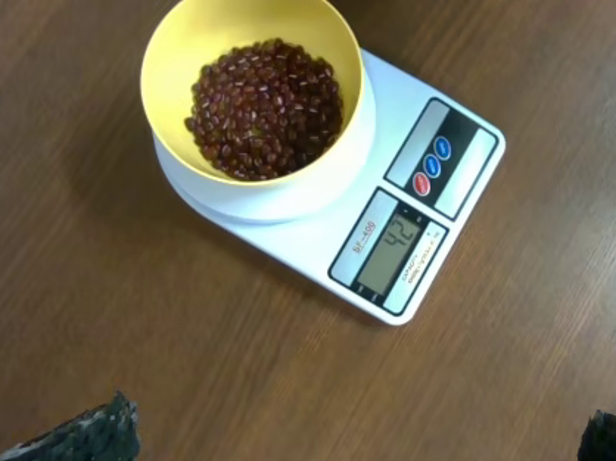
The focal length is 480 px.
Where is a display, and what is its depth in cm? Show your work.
Location: (380, 270)
Edge pixels: (370, 288), (407, 219)
Size in pixels = √((407 − 370)² + (288 − 219)²) = 78 px
Physical size ≈ 5.1 cm
Distance = focal length × physical size / size in pixels = 480 × 5.1 / 78 = 31.4 cm
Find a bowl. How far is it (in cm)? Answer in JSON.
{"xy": [210, 27], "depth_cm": 28.1}
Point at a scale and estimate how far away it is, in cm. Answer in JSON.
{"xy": [360, 229], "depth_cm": 31.0}
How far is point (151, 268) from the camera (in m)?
0.327
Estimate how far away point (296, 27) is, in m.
0.289
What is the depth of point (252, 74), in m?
0.295
